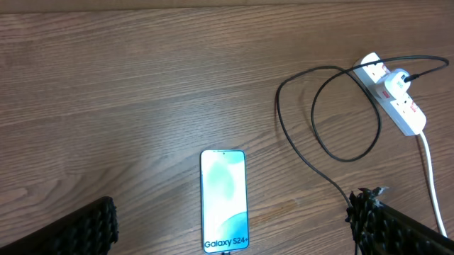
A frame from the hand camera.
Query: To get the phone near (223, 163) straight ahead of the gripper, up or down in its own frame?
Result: down
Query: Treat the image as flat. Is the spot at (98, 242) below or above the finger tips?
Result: below
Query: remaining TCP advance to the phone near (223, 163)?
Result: 24.5 cm
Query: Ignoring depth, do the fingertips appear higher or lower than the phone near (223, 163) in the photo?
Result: lower
